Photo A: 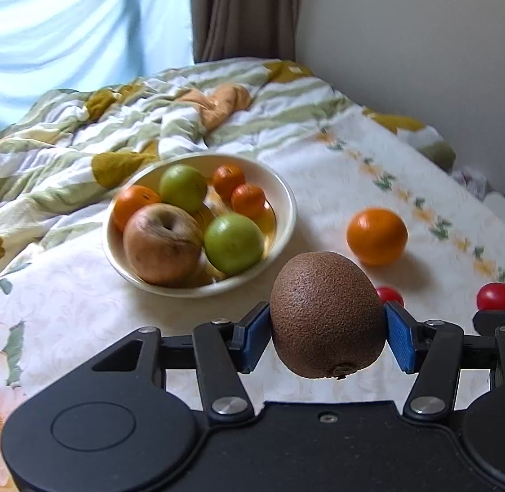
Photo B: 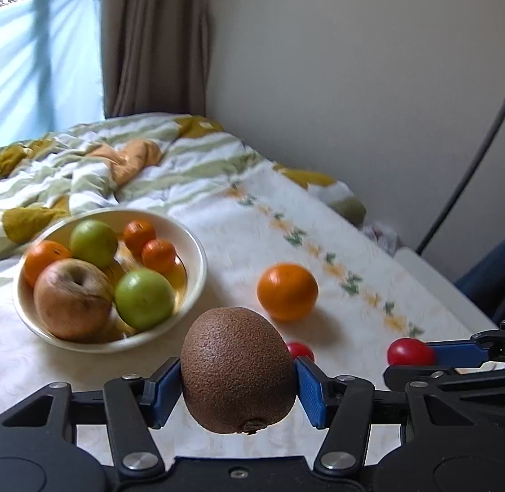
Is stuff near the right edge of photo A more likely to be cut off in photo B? no
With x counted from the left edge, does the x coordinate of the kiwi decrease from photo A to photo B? yes
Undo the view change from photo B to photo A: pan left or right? right
